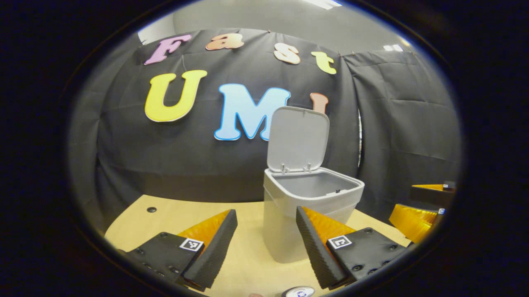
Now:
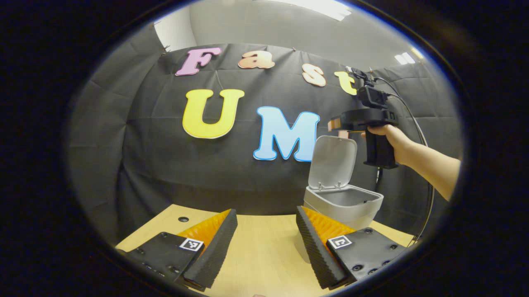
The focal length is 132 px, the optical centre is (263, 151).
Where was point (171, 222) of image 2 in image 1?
[141, 214]
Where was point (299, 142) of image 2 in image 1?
[266, 119]
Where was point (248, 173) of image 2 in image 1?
[211, 156]
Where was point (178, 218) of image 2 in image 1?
[147, 209]
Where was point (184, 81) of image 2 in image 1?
[151, 69]
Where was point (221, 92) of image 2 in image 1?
[183, 74]
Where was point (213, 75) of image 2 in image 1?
[179, 59]
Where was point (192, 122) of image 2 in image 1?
[153, 106]
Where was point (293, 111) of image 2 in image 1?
[260, 88]
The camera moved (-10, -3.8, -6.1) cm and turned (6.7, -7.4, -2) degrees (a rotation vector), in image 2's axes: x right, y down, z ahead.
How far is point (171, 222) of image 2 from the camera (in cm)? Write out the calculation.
Match in image 1: (141, 214)
Lens distortion: too large to triangulate
Depth by eye ≈ 43.9 cm
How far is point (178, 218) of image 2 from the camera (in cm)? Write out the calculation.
Match in image 1: (147, 209)
Lens distortion: too large to triangulate
Depth by eye ≈ 50.0 cm
